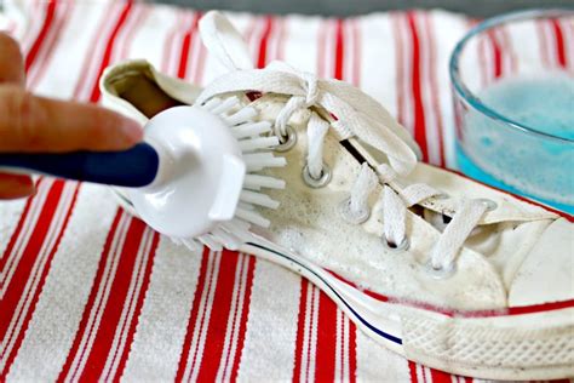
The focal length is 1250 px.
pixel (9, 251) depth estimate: 598 mm
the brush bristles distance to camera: 528 mm
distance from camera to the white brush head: 502 mm
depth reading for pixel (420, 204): 545 mm
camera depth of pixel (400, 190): 544 mm
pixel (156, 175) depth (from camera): 503 mm
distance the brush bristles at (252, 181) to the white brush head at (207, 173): 31 mm
